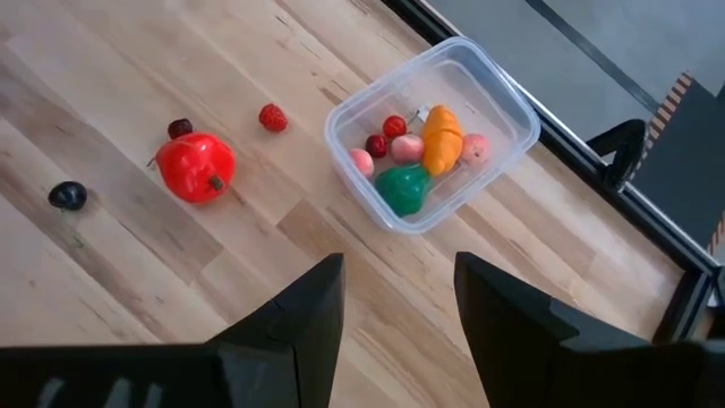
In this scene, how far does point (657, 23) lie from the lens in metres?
1.794

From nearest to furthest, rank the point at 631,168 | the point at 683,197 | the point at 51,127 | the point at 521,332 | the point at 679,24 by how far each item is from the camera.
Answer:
the point at 521,332
the point at 51,127
the point at 631,168
the point at 683,197
the point at 679,24

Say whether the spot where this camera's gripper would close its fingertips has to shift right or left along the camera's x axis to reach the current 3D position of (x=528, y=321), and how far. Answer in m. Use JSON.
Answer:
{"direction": "right", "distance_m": 0.018}

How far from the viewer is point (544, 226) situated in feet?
1.317

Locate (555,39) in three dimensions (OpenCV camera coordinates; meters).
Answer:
(0.831, -0.740, 1.636)

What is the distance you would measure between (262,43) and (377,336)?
0.319 metres

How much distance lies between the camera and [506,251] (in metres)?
0.385

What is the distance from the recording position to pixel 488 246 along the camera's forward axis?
38.2 centimetres

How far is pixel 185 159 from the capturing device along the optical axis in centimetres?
29.1

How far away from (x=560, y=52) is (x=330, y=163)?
165.9 centimetres

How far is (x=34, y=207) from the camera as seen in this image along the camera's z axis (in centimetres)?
30.5

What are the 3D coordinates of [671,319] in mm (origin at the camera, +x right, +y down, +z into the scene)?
(327, 125, 396)

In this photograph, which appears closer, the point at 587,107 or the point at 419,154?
the point at 419,154

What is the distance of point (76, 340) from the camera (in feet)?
0.948

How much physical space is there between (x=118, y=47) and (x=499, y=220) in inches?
16.55

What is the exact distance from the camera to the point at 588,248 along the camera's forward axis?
15.96 inches

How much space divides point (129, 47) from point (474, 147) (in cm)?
35.4

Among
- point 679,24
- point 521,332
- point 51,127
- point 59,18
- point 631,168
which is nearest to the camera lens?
point 521,332

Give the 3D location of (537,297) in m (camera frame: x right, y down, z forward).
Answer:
(0.034, 0.019, 0.075)

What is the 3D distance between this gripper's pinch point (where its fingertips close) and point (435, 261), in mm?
266

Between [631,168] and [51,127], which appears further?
[631,168]

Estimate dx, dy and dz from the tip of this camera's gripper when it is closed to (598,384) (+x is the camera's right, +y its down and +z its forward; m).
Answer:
(0.020, 0.006, -0.060)

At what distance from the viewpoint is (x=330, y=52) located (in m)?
0.400

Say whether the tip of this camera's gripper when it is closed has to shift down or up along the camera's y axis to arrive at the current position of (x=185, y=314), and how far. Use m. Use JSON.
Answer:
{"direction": "down", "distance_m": 0.075}

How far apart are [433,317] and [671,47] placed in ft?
7.158

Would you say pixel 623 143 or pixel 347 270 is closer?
pixel 347 270

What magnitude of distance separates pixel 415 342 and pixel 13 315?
1.079 ft
